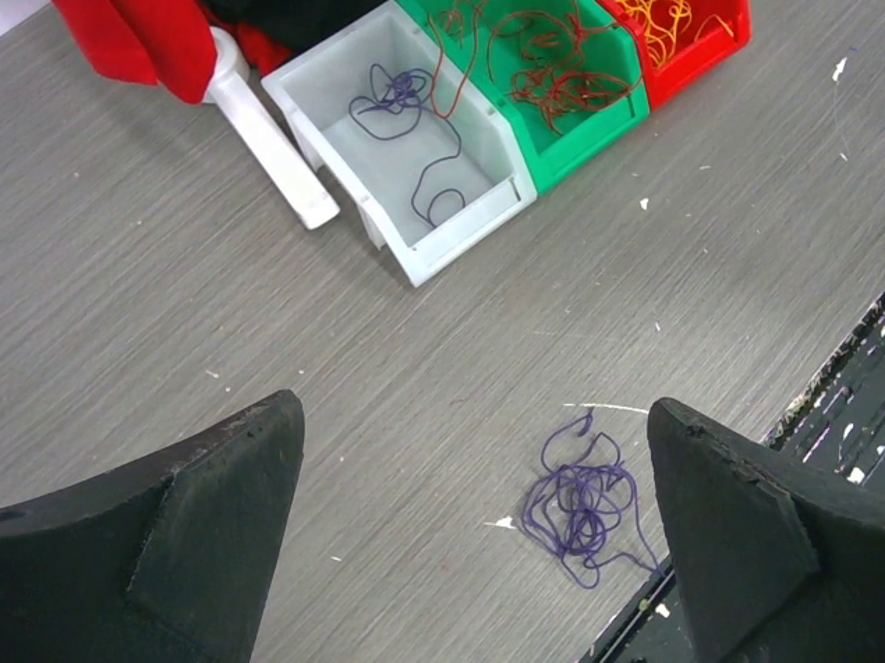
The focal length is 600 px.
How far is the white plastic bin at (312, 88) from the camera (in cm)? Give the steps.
Actual span: about 18.5 cm
Edge pixels: (326, 40), (484, 235)
Span in the image = sqrt((484 - 326)^2 + (235 - 40)^2) = 251 px
Distance from the camera = focal length * actual span / span in the image = 600 * 18.5 / 251 = 44.2 cm
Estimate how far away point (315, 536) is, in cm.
42.7
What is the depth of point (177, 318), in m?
0.466
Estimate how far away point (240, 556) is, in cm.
11.1
